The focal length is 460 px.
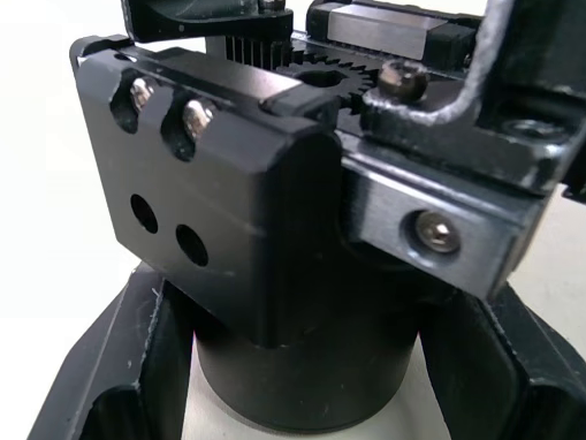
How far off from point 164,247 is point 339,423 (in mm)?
51

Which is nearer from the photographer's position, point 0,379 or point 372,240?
point 372,240

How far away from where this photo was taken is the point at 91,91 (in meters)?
0.060

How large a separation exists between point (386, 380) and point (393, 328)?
0.014 metres

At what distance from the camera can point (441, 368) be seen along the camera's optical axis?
0.078m

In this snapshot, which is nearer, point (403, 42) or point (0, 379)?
point (403, 42)

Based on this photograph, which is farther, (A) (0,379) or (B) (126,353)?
(A) (0,379)

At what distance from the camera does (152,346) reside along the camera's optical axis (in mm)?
60

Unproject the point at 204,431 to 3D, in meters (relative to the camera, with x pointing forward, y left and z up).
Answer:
(0.091, 0.018, -0.043)

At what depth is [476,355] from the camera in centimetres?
6.8

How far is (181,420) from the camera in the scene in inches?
2.79

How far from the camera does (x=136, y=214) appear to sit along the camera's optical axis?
6.3cm

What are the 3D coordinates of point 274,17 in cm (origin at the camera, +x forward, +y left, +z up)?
(7.4, 0.3, 3.3)

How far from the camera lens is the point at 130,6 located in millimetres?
66

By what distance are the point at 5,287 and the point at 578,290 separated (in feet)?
0.501

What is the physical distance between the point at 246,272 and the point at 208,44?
0.042m

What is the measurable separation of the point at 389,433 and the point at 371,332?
31 millimetres

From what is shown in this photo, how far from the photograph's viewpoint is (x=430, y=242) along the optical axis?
5.3 centimetres

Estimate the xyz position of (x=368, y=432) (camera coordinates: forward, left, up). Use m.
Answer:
(0.091, -0.015, -0.043)

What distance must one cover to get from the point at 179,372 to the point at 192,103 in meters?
0.042

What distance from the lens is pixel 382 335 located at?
0.075 m
